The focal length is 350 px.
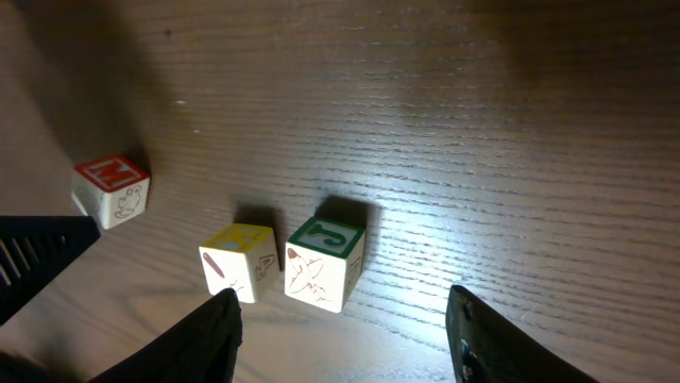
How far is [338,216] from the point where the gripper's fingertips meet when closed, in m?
0.08

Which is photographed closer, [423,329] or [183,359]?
[183,359]

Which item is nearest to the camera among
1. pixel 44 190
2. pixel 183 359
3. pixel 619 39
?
pixel 183 359

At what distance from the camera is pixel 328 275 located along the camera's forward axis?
15.2 cm

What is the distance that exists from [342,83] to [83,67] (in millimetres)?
171

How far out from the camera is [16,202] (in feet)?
0.98

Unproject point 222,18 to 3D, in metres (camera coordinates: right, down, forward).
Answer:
(-0.054, -0.081, 0.162)

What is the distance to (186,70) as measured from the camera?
180 mm

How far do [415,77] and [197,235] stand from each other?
165mm

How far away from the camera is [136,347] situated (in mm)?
305

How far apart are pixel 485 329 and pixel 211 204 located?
0.17 metres

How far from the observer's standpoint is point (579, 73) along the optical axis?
11.7 centimetres

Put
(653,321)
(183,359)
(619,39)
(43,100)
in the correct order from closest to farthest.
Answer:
(183,359) < (619,39) < (653,321) < (43,100)

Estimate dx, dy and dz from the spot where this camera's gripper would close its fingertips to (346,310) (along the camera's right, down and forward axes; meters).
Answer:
(0.006, 0.033, 0.099)

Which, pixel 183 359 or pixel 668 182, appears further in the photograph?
pixel 668 182

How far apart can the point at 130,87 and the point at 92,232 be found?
0.09 metres

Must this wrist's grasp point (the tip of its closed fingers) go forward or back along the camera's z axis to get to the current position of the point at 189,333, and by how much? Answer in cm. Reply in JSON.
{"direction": "back", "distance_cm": 2.7}

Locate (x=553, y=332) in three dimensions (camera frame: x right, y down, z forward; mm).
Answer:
(96, 63, 152)

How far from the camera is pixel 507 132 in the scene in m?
0.13

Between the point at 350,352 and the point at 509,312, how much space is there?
3.74 inches

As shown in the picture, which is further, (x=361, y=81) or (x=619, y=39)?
(x=361, y=81)

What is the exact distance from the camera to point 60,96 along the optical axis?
0.23 m

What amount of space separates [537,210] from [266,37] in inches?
5.43

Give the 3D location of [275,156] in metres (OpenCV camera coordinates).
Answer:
(-0.031, -0.017, 0.177)

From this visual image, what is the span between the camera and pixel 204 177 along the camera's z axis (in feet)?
0.66

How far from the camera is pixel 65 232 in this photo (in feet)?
0.63

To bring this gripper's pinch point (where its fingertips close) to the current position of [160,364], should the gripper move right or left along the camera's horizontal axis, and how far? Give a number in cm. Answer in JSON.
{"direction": "left", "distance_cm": 2.9}
